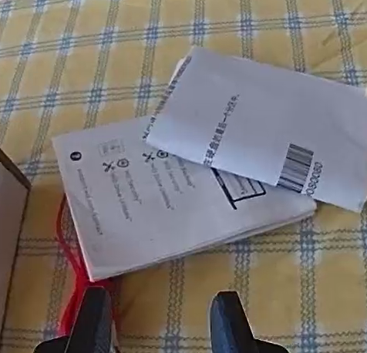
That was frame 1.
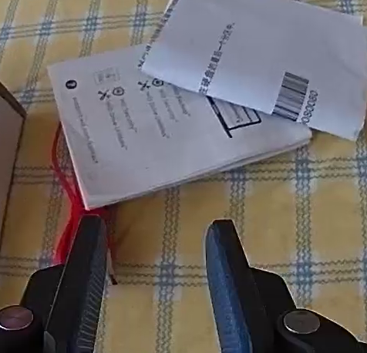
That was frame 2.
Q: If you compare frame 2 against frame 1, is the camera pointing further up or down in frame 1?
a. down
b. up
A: b
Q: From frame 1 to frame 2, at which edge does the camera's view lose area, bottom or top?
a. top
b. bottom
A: a
